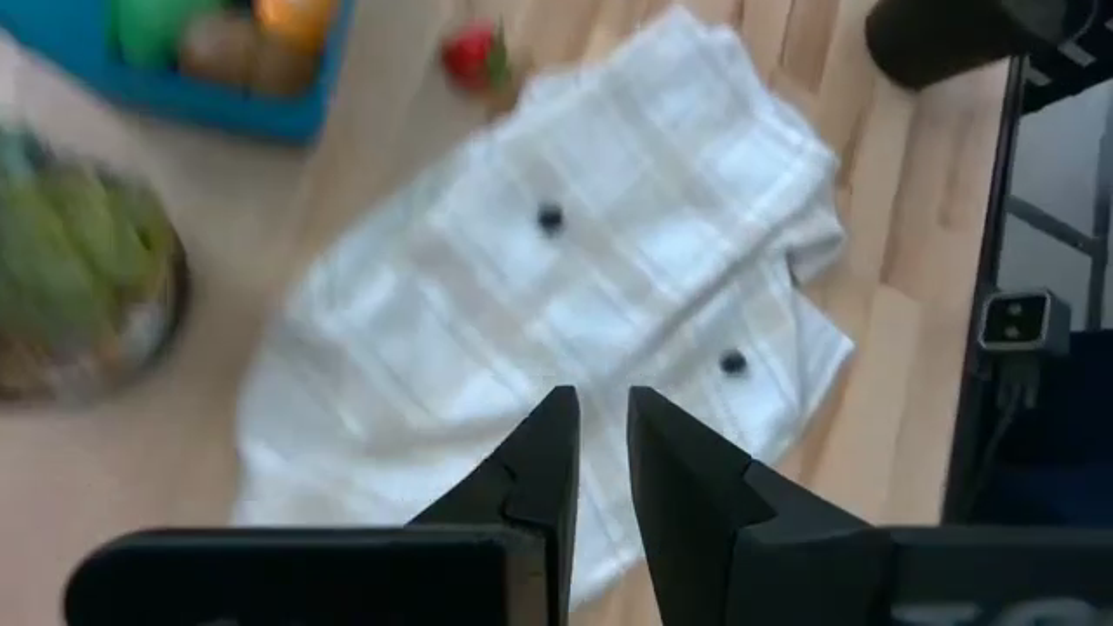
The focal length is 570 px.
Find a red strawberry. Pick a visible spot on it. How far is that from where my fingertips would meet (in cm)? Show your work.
Where the fingertips would meet: pixel (612, 416), depth ~ 11.0 cm
Red strawberry: pixel (473, 51), depth ~ 31.8 cm
Ahead = object depth - fingertip depth = 31.8 - 11.0 = 20.8 cm
Right of the fingertips ~ -5.9 cm
Down from the fingertips ~ -17.0 cm
Distance = sqrt(ahead**2 + right**2 + down**2) = sqrt(20.8**2 + (-5.9)**2 + (-17.0)**2) = 27.5 cm
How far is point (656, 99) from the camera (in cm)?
35.9
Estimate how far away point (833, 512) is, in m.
0.062
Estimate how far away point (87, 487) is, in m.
0.257
